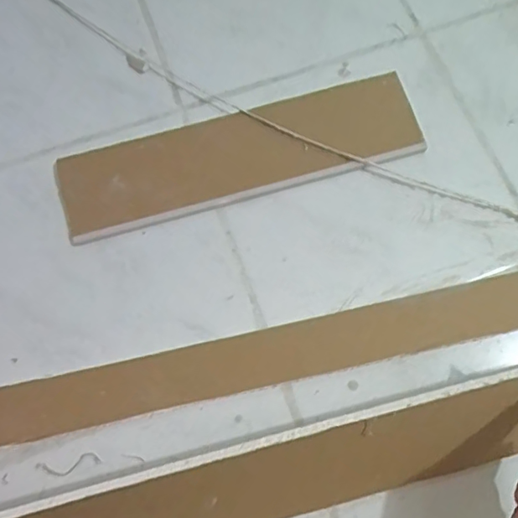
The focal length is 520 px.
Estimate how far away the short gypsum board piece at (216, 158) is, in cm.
56.7
